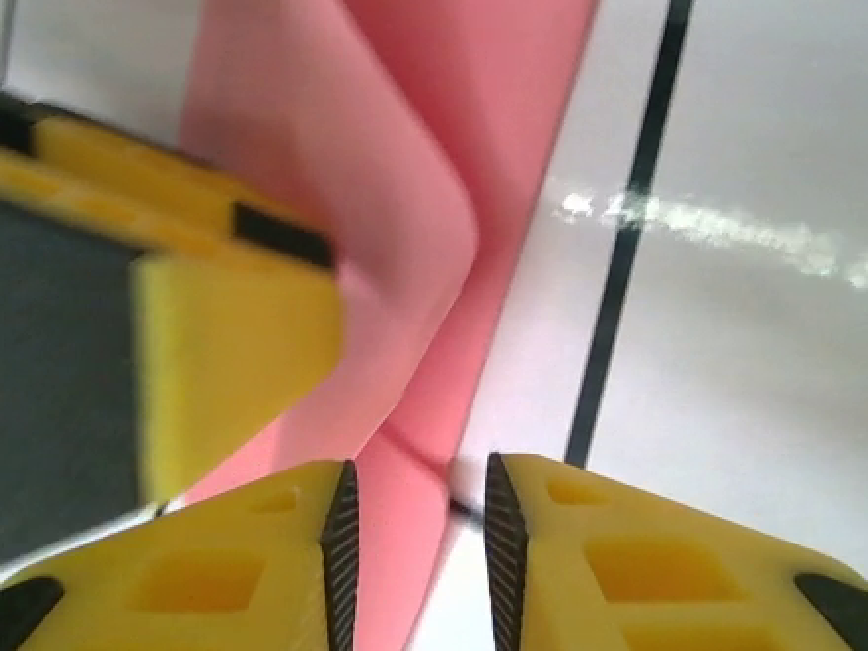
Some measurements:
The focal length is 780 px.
Which direction and how far sideways to align the fingertips with the pink paper at pixel [387, 62]? Give it in cm. Return JSON. Count left as positive.
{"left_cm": 0.6}
How far in front of the tool tip does the pink paper at pixel [387, 62] sit along the gripper's axis, ignoring sideways offset? Give it in cm. Return JSON.
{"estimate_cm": 8.1}
